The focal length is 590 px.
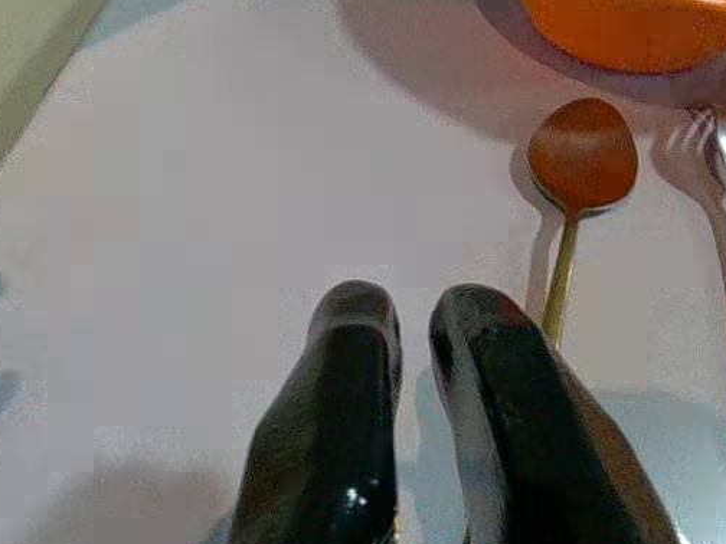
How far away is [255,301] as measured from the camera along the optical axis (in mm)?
176

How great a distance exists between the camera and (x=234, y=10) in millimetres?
294

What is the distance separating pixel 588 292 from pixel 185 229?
13.1cm

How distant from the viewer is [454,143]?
0.745 feet

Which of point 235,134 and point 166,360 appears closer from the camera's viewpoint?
point 166,360

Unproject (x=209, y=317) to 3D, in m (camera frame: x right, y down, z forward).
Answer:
(-0.045, 0.013, 0.171)

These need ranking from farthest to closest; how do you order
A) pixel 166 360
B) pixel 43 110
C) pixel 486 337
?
pixel 43 110 → pixel 166 360 → pixel 486 337

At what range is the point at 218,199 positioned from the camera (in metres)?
0.205

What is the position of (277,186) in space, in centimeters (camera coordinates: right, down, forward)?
(-3.1, -3.1, 20.9)

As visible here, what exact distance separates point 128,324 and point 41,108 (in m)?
0.124

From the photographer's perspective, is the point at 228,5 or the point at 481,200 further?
the point at 228,5

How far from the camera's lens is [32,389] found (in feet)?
0.507

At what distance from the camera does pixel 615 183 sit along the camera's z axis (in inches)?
8.08

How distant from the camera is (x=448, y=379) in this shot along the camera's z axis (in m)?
0.088

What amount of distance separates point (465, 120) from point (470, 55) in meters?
0.053

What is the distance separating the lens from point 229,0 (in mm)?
302

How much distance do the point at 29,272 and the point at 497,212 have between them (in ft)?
0.501

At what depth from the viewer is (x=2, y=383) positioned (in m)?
0.155

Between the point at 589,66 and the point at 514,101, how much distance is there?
0.050m

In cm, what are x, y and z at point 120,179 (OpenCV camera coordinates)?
(-8.7, -3.3, 21.0)

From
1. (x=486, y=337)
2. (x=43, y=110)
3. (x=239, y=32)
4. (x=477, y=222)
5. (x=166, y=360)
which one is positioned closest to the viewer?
(x=486, y=337)

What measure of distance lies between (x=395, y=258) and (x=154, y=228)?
0.264 ft

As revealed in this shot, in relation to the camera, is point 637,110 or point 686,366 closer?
point 686,366
